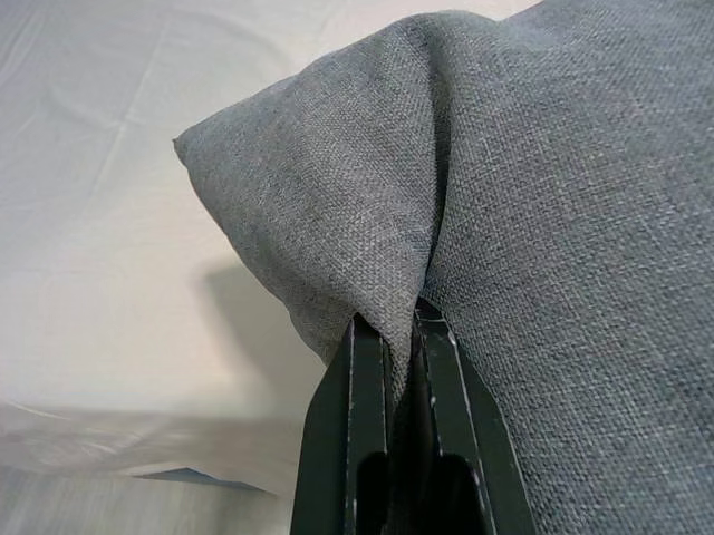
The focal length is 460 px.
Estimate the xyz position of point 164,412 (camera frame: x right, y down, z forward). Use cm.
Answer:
(-16.6, 12.6, 38.5)

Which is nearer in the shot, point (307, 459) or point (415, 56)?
point (307, 459)

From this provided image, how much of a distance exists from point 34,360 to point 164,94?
0.414 m

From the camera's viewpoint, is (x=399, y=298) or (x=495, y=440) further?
(x=399, y=298)

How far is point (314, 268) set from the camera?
0.331 ft

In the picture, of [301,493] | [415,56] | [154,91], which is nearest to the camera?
[301,493]

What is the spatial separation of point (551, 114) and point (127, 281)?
0.460 metres

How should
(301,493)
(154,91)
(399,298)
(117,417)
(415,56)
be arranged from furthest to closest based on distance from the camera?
(154,91) → (117,417) → (415,56) → (399,298) → (301,493)

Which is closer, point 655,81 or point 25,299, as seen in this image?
point 655,81

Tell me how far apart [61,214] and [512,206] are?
57.4 cm

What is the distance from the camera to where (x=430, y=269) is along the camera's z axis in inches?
4.02

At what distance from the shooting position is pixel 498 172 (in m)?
0.098

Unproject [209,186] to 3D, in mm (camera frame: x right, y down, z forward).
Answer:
(-51, -26, 155)

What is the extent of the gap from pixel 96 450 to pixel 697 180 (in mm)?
478

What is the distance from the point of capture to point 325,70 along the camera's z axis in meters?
0.128

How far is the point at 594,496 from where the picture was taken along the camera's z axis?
72 millimetres

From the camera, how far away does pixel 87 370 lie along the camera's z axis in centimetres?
41.1

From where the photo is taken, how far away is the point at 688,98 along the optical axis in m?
0.093

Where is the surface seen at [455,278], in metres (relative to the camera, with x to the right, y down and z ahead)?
(0.020, 0.003, 0.098)

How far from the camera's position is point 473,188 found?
9.9 centimetres

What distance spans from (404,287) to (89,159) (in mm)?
618

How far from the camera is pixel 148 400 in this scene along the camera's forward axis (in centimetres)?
39.2
